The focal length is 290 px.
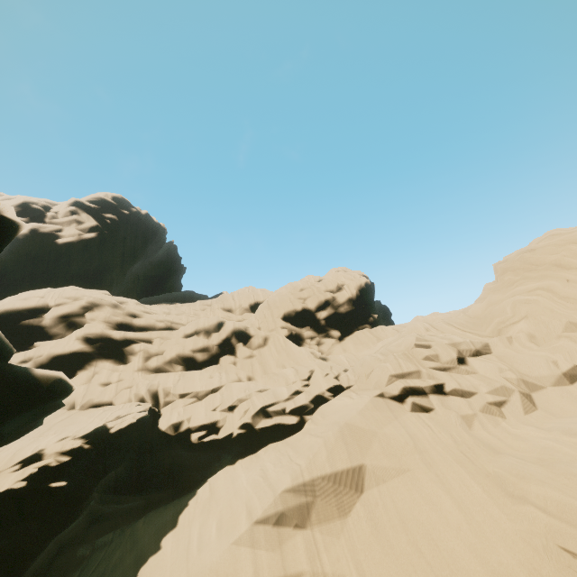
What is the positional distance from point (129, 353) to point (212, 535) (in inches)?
701

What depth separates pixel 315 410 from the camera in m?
17.5

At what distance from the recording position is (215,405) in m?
19.0

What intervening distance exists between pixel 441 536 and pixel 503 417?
22.2 ft

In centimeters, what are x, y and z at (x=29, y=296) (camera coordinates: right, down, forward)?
(-2538, 75, 2825)

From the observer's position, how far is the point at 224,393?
19609 mm

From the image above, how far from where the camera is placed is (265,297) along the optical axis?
1670 inches

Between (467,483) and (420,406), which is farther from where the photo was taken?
(420,406)

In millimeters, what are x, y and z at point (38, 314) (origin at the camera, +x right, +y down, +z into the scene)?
(-23563, 2420, 27172)

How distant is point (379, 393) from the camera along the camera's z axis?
1569 cm

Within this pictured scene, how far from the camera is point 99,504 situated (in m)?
19.6

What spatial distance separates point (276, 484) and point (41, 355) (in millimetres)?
23395

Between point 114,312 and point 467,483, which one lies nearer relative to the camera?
point 467,483

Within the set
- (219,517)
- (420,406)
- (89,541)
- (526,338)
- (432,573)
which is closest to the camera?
(432,573)

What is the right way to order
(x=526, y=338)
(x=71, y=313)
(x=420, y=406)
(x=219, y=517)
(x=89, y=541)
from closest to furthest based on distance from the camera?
1. (x=219, y=517)
2. (x=420, y=406)
3. (x=526, y=338)
4. (x=89, y=541)
5. (x=71, y=313)

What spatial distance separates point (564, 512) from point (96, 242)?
5510cm

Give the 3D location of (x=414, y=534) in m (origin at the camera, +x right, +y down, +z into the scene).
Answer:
(4.71, 9.21, 10.81)

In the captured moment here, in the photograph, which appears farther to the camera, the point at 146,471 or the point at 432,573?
the point at 146,471

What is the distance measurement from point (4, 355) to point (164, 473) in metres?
16.0

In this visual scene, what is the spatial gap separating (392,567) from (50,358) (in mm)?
27535

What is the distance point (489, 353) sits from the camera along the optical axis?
1731 centimetres

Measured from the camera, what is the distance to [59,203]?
173 feet

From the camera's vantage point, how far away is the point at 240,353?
25938 mm
